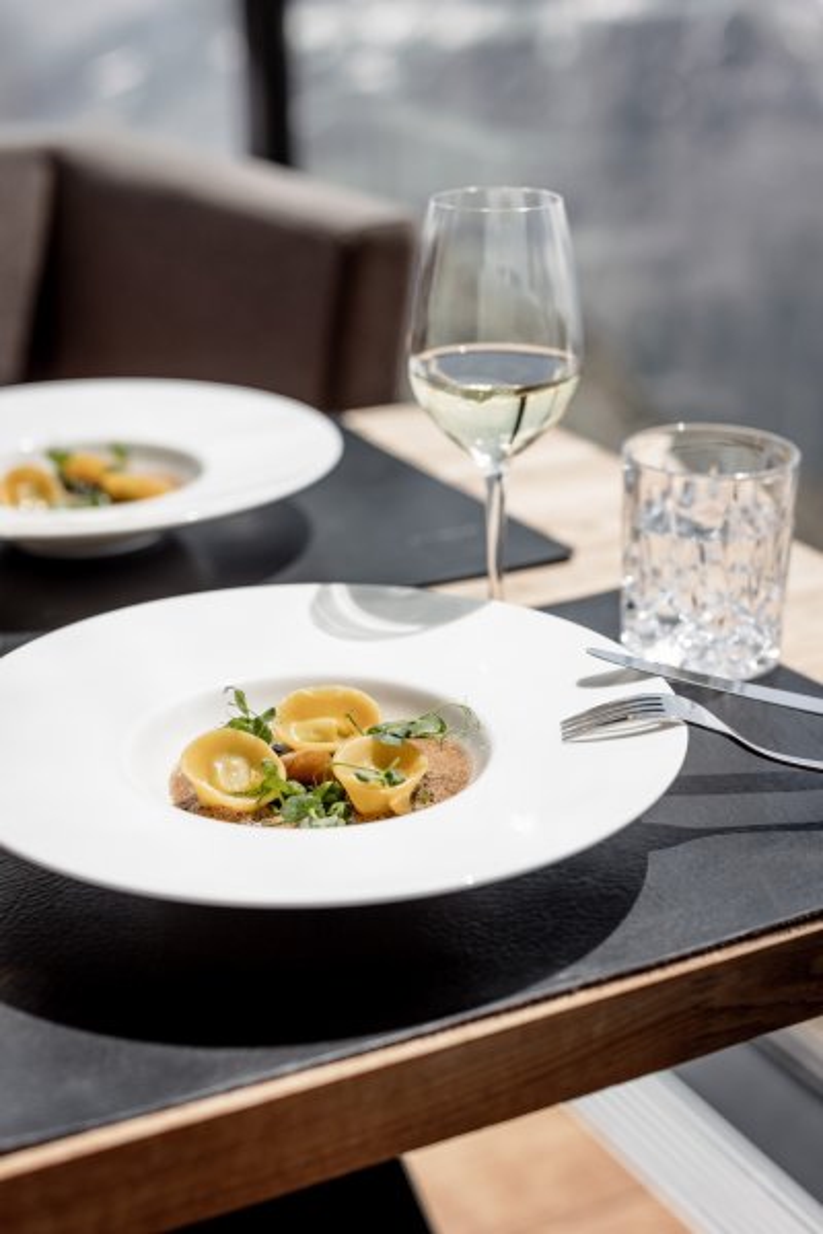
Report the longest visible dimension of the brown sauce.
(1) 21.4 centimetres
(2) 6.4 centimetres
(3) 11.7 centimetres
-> (3)
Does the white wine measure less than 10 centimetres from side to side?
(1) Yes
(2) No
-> (1)
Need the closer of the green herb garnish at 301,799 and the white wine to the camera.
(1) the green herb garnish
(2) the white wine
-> (1)
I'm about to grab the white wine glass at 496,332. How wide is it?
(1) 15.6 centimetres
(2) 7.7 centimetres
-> (2)
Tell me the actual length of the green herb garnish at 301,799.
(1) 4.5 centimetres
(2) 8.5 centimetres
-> (1)
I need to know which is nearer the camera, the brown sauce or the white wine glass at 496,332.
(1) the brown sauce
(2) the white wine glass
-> (1)
